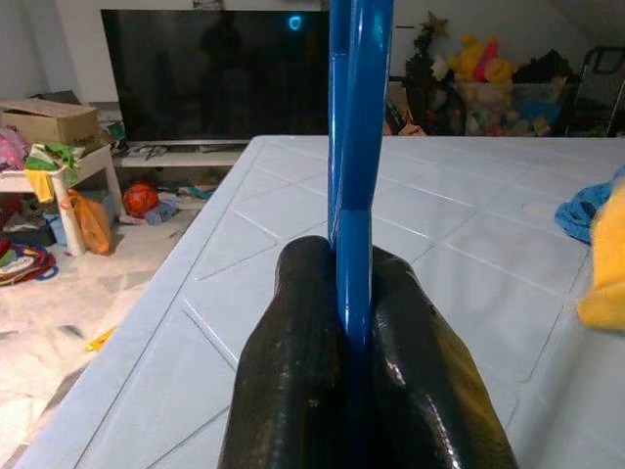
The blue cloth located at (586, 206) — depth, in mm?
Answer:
Roughly 388 millimeters.
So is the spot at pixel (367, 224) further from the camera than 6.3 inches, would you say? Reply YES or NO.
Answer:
NO.
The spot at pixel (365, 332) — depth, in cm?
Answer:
Roughly 6.6 centimeters.
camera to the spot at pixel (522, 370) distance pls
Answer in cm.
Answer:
Roughly 23.0 centimeters.
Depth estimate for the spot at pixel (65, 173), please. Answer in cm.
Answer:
Roughly 168.7 centimeters.
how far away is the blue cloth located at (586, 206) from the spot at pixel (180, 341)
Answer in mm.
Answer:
Roughly 390 millimeters.
